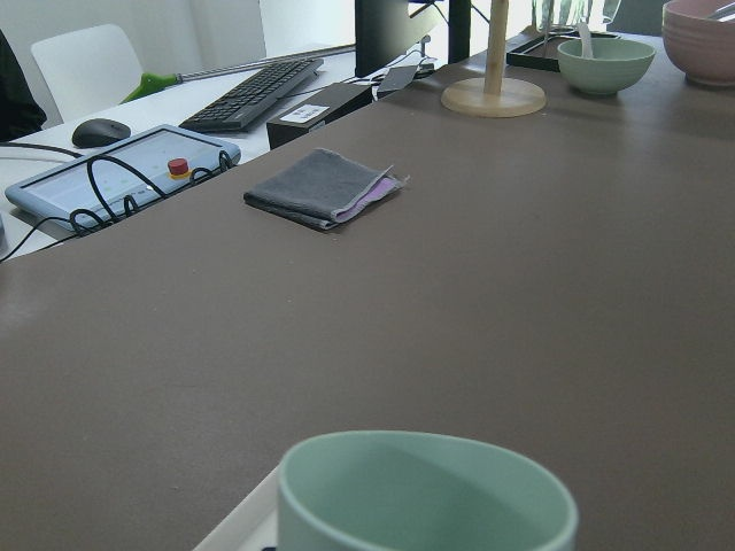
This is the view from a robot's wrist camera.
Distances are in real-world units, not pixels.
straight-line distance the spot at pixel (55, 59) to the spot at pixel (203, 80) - 75.2 centimeters.
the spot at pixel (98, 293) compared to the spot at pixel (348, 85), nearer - The spot at pixel (98, 293).
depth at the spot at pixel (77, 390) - 35.3 centimeters.
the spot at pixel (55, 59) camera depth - 170.9 centimeters.
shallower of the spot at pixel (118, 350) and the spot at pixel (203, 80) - The spot at pixel (118, 350).
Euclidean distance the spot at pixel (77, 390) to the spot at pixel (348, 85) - 79.4 centimeters.
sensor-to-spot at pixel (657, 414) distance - 31.5 centimeters.
